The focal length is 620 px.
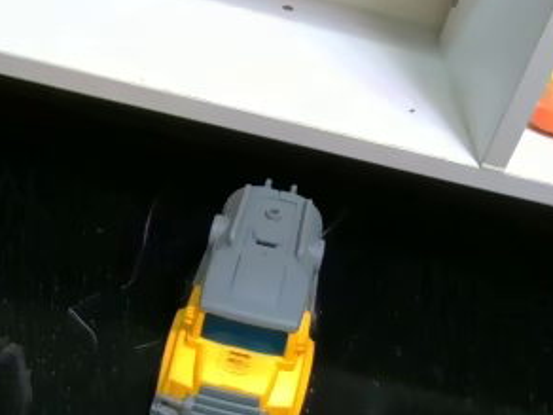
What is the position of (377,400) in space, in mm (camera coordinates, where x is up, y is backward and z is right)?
(-90, -286, 47)

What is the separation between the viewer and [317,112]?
304mm

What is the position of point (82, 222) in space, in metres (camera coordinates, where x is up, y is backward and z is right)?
(-0.008, -0.342, -0.107)

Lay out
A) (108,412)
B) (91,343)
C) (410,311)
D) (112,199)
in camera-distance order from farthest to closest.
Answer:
(112,199)
(410,311)
(91,343)
(108,412)

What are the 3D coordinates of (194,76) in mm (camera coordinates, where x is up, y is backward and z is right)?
(65, -307, -41)

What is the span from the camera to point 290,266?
0.796ft

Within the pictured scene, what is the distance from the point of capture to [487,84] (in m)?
0.316

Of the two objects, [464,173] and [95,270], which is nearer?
[464,173]

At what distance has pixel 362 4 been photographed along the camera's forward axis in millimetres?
456

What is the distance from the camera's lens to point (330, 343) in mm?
307

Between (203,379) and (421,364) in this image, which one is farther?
(421,364)

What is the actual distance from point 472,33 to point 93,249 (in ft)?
0.833

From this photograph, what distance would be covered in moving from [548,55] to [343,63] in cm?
12.7

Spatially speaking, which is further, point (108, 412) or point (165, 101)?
point (165, 101)

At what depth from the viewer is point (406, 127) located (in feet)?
1.019

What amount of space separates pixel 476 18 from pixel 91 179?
0.253m

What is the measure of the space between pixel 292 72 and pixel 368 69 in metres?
0.055

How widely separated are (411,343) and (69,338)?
16.9 centimetres

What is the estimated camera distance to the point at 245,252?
243 mm

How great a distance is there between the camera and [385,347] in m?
0.314

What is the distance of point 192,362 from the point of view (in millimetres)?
227

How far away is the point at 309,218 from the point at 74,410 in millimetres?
126

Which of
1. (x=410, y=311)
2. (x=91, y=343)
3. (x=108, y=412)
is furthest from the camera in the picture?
(x=410, y=311)
